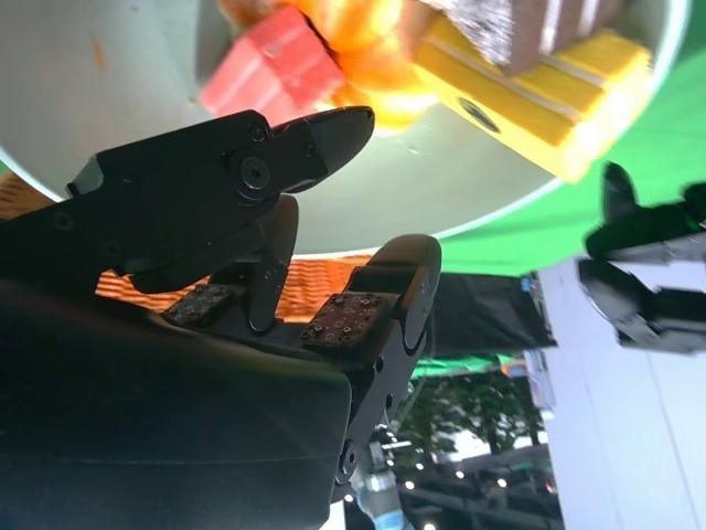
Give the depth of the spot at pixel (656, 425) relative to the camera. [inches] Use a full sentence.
The depth of the spot at pixel (656, 425) is 74.8 inches.
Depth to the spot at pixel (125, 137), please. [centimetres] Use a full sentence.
From the lens, the spot at pixel (125, 137) is about 16.6 centimetres away.
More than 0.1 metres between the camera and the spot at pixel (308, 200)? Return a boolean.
true
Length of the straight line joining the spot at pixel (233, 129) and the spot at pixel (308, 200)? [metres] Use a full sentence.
The 3D distance between the spot at pixel (233, 129) and the spot at pixel (308, 200) comes to 0.145 metres.
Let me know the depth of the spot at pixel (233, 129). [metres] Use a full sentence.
The spot at pixel (233, 129) has a depth from the camera of 0.077 metres.
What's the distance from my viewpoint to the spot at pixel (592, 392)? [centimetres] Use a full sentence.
The distance between the lens and the spot at pixel (592, 392) is 218.3 centimetres.
